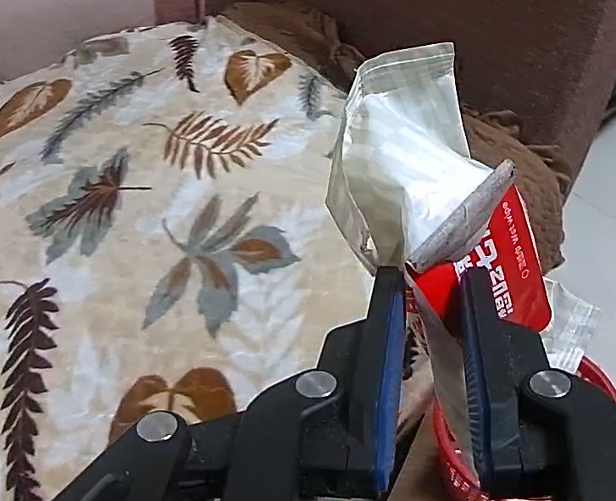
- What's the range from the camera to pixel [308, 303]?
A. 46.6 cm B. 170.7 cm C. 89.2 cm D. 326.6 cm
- A.
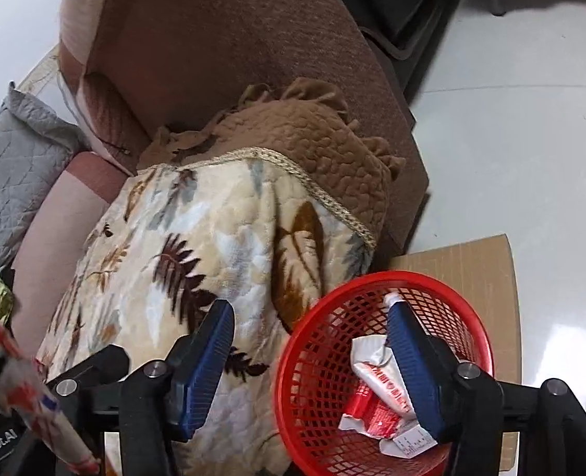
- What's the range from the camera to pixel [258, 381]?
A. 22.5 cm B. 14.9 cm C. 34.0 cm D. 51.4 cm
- C.
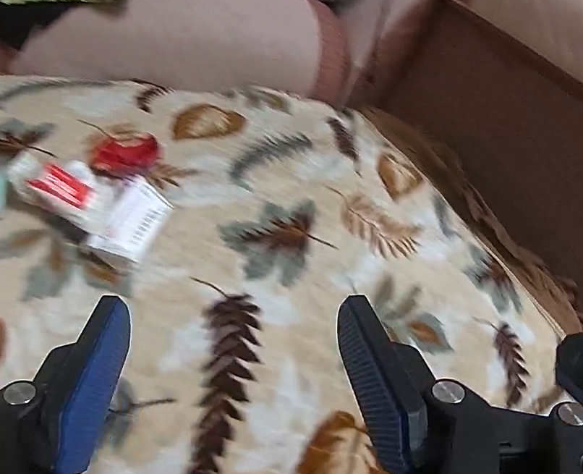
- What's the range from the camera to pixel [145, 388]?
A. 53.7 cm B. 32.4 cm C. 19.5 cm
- B.
